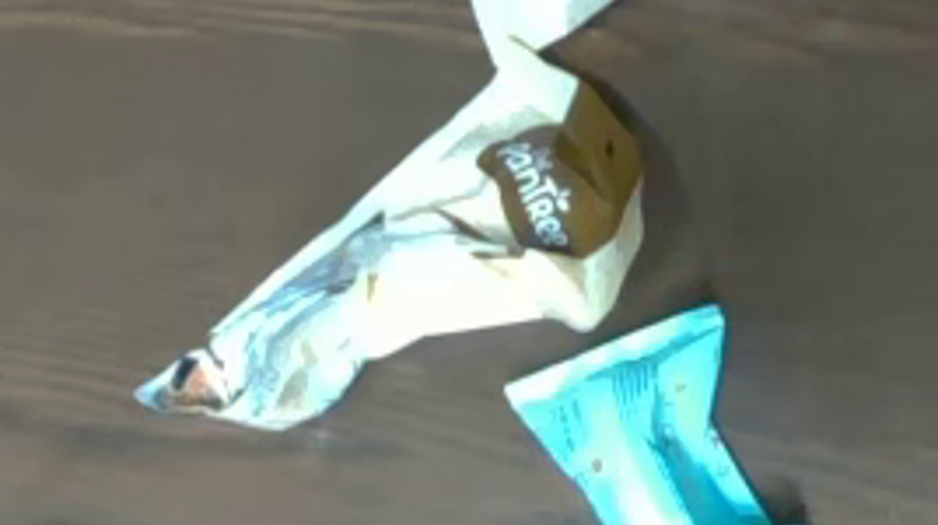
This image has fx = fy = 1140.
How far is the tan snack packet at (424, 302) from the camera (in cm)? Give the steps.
Real span ≈ 17.5 cm
Edge pixels: (293, 425), (619, 122)
Span in pixels = √((619 − 293)² + (425 − 122)²) = 445 px
Distance from the camera = focal length × real span ÷ span in pixels = 1140 × 17.5 ÷ 445 = 44.8 cm
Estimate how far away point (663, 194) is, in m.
0.471
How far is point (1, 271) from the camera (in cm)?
53.6
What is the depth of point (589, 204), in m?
0.435
